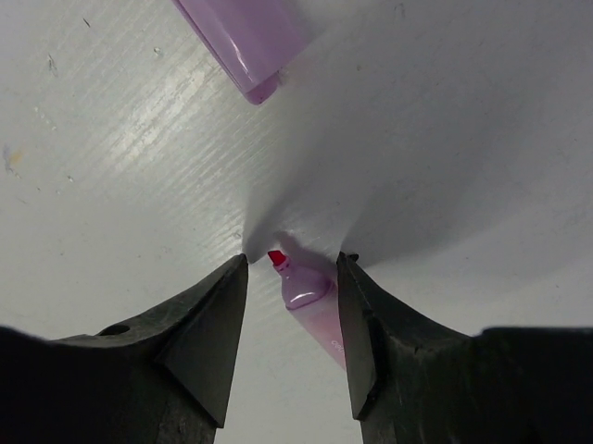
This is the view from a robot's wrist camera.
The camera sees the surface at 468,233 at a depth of 13.7 cm.
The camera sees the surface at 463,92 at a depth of 11.0 cm.
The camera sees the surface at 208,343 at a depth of 9.3 cm.
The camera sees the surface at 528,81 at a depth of 10.6 cm.
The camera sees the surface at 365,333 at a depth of 8.1 cm.
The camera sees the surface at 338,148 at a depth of 12.4 cm.
